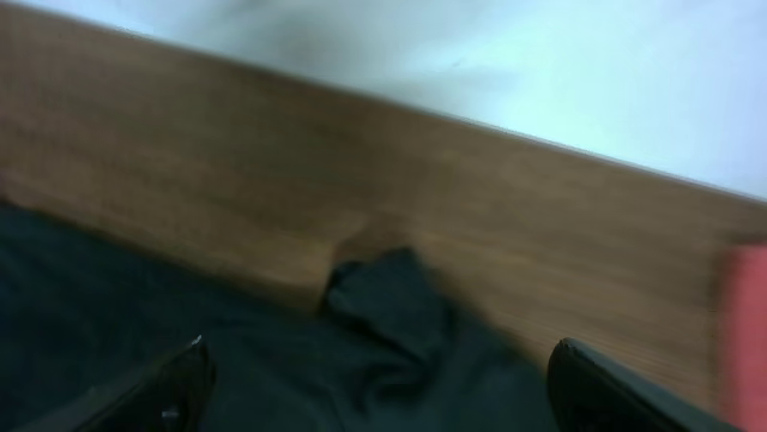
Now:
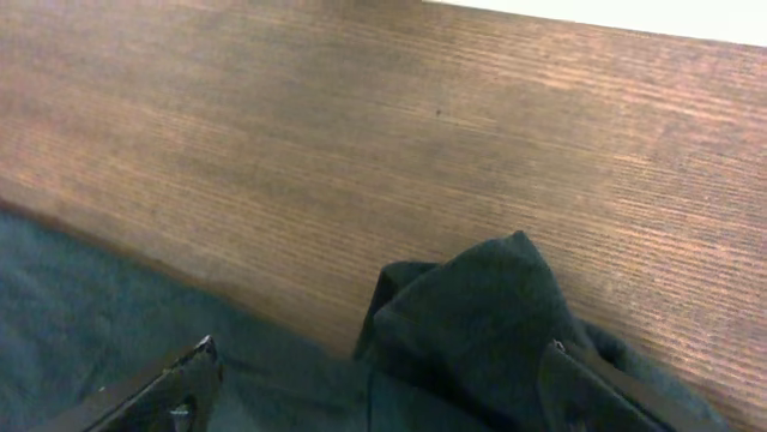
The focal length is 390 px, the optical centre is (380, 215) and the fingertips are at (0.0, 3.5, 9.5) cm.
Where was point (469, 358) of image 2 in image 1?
[382, 316]
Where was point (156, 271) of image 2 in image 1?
[181, 269]
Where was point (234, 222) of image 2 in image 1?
[236, 235]
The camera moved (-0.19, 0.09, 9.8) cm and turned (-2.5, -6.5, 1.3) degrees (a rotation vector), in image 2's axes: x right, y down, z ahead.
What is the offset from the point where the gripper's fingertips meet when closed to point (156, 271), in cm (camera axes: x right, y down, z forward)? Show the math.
Match in image 1: (181, 269)
Lens distortion: small
Corrected for the turn = (181, 269) rotated by (2.5, 6.5, -1.3) degrees = (236, 253)
Disparity in x = 236 - 156 = 80 px
Pixels from centre = 236 - 380 = -144 px
Depth = (focal length * move right - pixels from centre * move ahead) / disparity = (390 * (-0.19) - (-144) * 9.8) / 80 = (-74.1 - (-1411.2)) / 80 = 1337.1 / 80 = 16.7 cm
Right of the camera = (x - centre x) * depth / focal length = (156 - 380) * 16.7 / 390 = -9.6 cm
Down from the camera = (y - centre y) * depth / focal length = (271 - 215) * 16.7 / 390 = 2.4 cm
Offset = (right, down, depth) - fingertips = (-9.6, 2.4, 16.7) - (0.0, 3.5, 9.5) = (-9.6, -1.1, 7.2) cm
Between the fingers? no
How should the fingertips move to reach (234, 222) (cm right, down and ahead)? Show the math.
Match in image 1: (236, 235)
Lens distortion: small
Corrected for the turn = (236, 235) rotated by (2.5, 6.5, -1.3) degrees = (285, 220)
Disparity in x = 285 - 234 = 51 px
Pixels from centre = 285 - 380 = -95 px
Depth = (focal length * move right - pixels from centre * move ahead) / disparity = (390 * (-0.19) - (-95) * 9.8) / 51 = (-74.1 - (-931)) / 51 = 856.9 / 51 = 16.8 cm
Right of the camera = (x - centre x) * depth / focal length = (234 - 380) * 16.8 / 390 = -6.3 cm
Down from the camera = (y - centre y) * depth / focal length = (222 - 215) * 16.8 / 390 = 0.3 cm
Offset = (right, down, depth) - fingertips = (-6.3, 0.3, 16.8) - (0.0, 3.5, 9.5) = (-6.3, -3.2, 7.3) cm
Between the fingers? no
